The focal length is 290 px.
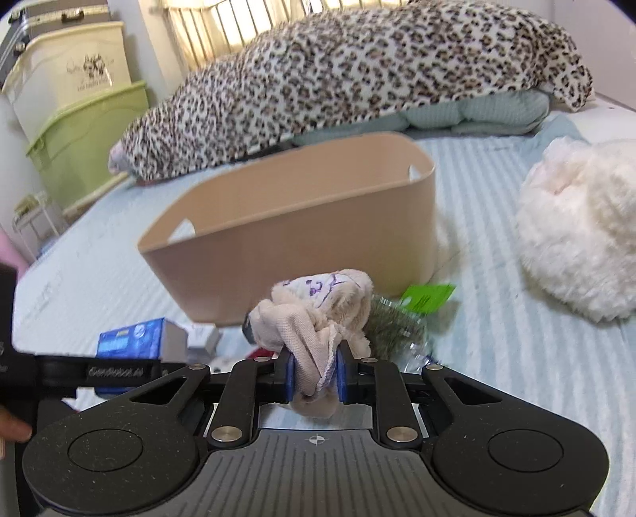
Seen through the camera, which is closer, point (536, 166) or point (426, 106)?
point (536, 166)

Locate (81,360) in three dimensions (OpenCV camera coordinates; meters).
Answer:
(-0.158, 0.055, 0.148)

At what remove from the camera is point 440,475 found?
43 mm

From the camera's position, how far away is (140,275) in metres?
0.444

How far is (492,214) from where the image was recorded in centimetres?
33.5

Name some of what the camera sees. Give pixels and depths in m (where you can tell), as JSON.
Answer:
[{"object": "green-labelled bag", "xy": [402, 318], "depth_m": 0.225}, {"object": "tan bin", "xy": [302, 243], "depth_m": 0.230}, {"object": "fluffy white plush", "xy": [576, 227]}]

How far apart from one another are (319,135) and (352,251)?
560mm

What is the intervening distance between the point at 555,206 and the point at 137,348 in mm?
378

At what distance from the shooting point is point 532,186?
24.6 cm

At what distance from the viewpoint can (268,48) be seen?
23.35 inches

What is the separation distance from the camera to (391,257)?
9.54 inches

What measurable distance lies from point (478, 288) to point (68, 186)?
157.1cm

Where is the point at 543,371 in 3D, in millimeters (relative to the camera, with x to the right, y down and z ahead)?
(178, 72, 175)

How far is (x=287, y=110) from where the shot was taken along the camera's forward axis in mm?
646

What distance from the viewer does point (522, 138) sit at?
0.509m

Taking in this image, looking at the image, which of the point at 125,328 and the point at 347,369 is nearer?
the point at 347,369

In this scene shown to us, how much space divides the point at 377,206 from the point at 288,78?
58.1 centimetres

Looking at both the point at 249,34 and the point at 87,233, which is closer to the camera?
the point at 87,233
